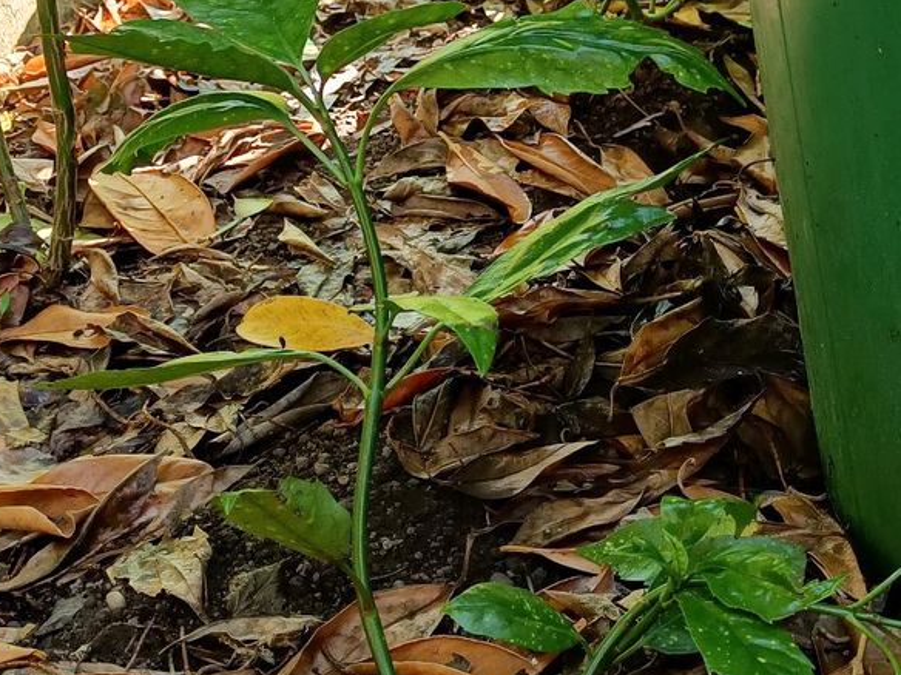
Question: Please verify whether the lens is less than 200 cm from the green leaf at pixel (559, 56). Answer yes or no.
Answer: yes

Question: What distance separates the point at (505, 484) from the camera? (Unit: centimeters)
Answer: I'd estimate 89.8 cm.

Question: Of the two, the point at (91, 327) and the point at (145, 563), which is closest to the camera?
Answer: The point at (145, 563), by the look of it.

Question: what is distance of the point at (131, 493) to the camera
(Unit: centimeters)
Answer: It's roughly 94.9 cm from the lens.

